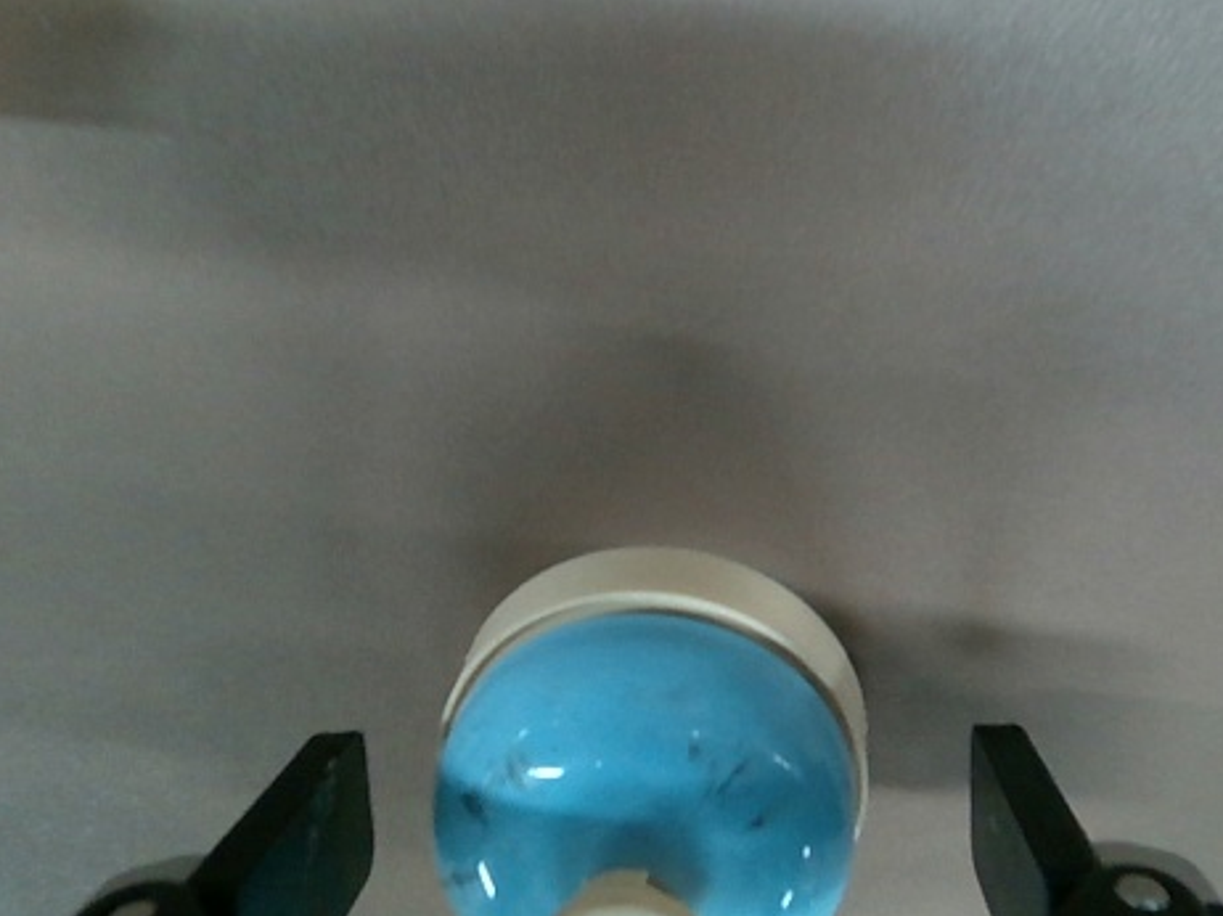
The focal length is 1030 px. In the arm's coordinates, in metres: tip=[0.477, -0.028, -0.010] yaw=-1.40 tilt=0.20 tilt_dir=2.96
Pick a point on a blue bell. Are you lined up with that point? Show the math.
Blue bell: pixel (652, 774)
Where the gripper would land: (669, 747)
Error right in the image ≈ 0.003 m
Error up in the image ≈ 0.023 m (measured in the arm's xy plane; from this camera angle, the point appears below the landing spot)
Image right, in the arm's axes = (cos(yaw), sin(yaw)) = (cos(-1.40), sin(-1.40)) = (0.170, -0.985)
Image up, in the arm's axes = (-sin(yaw), cos(yaw)) = (0.985, 0.170)
Move = error right × image right + error up × image up = 0.003 × (0.170, -0.985) + 0.023 × (0.985, 0.170) = (0.023, 0.001) m
New position = tip + move = (0.477, -0.028) + (0.023, 0.001) = (0.500, -0.027) m
Length of the move = √(0.023² + 0.001²) = 0.023 m
Lined up (within 0.02 m)? 0.023 ≥ 0.02, so no
